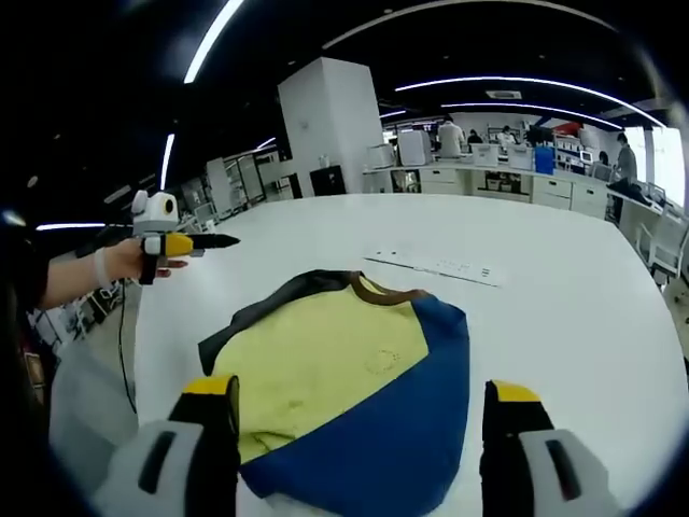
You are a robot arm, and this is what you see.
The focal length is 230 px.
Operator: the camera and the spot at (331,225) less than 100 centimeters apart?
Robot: Yes.
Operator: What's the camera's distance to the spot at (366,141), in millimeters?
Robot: Approximately 2740 millimeters.
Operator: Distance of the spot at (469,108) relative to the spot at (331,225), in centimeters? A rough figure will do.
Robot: Approximately 657 centimeters.
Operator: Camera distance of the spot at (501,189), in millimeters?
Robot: Approximately 3653 millimeters.
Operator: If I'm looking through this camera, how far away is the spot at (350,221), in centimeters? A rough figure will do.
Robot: Approximately 75 centimeters.
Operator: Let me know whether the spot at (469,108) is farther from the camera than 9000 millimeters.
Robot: No.
